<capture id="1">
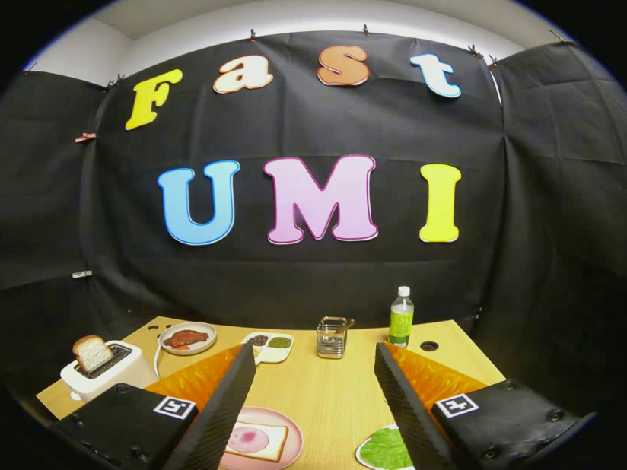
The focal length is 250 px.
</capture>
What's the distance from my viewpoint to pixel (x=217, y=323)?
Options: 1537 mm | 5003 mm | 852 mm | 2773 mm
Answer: 852 mm
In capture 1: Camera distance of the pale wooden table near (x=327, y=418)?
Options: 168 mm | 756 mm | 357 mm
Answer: 357 mm
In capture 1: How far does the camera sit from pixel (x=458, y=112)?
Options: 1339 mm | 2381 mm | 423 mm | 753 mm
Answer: 753 mm
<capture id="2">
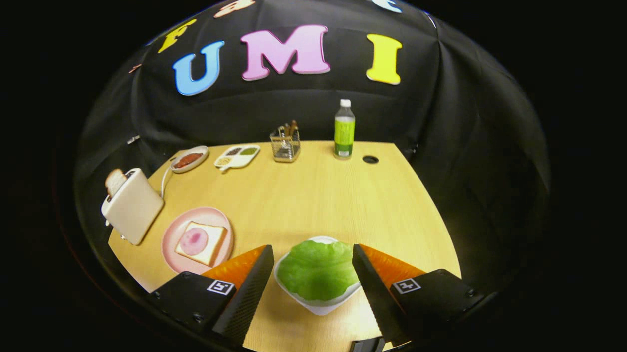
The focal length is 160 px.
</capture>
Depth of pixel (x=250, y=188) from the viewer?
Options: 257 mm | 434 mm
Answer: 434 mm
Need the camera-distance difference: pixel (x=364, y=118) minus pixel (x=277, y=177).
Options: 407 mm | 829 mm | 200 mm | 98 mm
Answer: 200 mm
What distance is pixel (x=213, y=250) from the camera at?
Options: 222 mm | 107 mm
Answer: 222 mm
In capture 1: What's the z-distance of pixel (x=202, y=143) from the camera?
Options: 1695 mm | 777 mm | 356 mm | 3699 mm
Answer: 777 mm
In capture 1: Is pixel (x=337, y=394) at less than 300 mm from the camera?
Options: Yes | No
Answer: No
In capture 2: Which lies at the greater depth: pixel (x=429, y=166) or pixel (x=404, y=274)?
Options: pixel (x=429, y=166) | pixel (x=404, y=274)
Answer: pixel (x=429, y=166)
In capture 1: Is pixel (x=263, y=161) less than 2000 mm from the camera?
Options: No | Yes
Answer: Yes
